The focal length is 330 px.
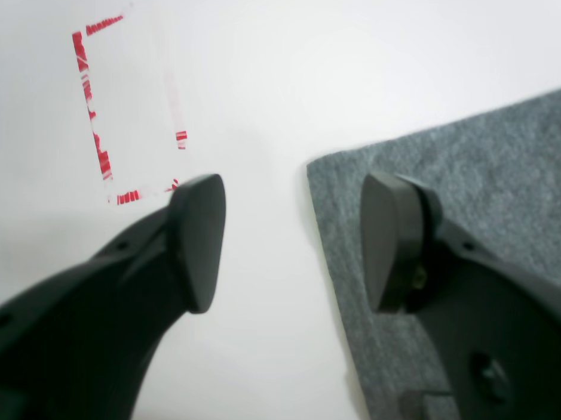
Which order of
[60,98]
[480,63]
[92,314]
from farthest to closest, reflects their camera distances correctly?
[60,98] → [480,63] → [92,314]

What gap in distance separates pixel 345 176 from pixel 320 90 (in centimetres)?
6.5

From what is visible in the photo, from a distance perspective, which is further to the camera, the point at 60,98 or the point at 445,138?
the point at 60,98

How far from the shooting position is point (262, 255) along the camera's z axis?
245mm

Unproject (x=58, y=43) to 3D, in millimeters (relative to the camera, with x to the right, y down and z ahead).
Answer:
(-209, -158, 320)

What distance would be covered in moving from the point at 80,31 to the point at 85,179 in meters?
0.138

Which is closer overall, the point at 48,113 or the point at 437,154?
the point at 437,154

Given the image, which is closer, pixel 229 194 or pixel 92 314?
pixel 92 314

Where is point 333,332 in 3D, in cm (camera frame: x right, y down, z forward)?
(3.7, 8.7, 22.6)

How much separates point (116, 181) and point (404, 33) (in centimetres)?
25.6

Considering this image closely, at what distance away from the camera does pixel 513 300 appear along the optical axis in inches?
2.28

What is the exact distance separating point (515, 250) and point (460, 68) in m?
0.120

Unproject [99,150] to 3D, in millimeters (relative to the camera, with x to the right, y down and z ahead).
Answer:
(-159, -53, 298)

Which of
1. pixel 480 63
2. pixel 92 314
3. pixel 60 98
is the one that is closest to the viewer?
pixel 92 314

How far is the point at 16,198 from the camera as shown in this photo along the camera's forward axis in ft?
1.083

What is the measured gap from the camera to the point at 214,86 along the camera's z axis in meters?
0.262

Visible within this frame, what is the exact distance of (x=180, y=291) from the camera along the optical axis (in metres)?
0.090

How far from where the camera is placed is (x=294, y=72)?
24.0 centimetres

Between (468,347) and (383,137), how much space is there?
0.170 m

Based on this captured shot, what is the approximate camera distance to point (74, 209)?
0.306 metres

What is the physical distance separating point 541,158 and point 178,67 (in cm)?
27.0

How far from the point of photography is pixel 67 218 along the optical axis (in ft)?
1.012

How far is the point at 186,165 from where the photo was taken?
26.9 centimetres
